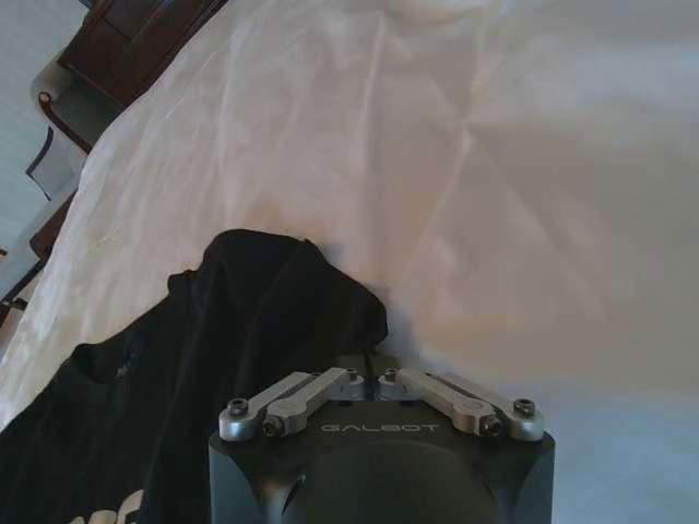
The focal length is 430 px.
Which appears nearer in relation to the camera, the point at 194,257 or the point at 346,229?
the point at 346,229

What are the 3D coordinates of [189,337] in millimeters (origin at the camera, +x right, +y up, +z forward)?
(-124, -58, 342)

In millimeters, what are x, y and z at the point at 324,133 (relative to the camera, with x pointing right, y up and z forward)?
(-18, 122, 396)

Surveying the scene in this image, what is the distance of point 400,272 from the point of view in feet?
0.836

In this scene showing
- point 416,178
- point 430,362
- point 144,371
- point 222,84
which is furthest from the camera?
point 222,84

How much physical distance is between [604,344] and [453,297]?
0.069 m

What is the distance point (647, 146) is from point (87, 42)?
3.041m

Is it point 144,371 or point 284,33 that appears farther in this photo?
point 284,33

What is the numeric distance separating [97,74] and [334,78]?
277.6 cm

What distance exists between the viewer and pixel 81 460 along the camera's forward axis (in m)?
0.391

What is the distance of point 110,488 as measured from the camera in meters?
0.341

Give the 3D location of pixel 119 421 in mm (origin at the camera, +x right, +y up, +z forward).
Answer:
(-204, -143, 387)

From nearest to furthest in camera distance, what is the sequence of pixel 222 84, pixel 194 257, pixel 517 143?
pixel 517 143 → pixel 194 257 → pixel 222 84

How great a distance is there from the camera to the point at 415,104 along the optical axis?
333mm

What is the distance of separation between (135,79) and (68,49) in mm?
368

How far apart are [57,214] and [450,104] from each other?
169.7 centimetres

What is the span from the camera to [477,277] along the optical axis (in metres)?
0.205

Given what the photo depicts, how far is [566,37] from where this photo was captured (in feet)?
0.847

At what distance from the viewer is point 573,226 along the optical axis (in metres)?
0.193

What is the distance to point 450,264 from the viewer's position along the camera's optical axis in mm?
223

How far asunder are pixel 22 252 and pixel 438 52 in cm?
375.1

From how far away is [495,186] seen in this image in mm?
241

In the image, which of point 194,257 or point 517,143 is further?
point 194,257
